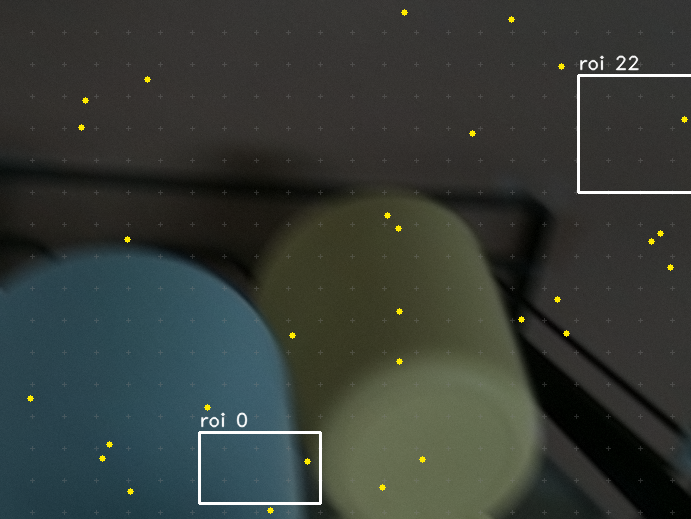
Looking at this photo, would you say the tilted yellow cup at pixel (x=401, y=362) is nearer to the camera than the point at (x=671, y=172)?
Yes.
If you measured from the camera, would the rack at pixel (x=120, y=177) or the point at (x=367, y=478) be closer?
point at (x=367, y=478)
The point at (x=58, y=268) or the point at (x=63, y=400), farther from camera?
point at (x=58, y=268)
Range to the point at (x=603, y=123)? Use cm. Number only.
43.5
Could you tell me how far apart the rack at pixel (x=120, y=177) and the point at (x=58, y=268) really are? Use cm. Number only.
18.3
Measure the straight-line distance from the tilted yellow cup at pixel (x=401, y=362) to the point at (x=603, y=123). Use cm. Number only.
22.6
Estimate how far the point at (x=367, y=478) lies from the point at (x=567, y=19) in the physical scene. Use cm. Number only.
22.9
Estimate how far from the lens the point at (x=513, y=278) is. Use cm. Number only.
45.0
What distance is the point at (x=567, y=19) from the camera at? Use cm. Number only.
40.7
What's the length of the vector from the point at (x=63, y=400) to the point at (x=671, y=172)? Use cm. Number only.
35.9
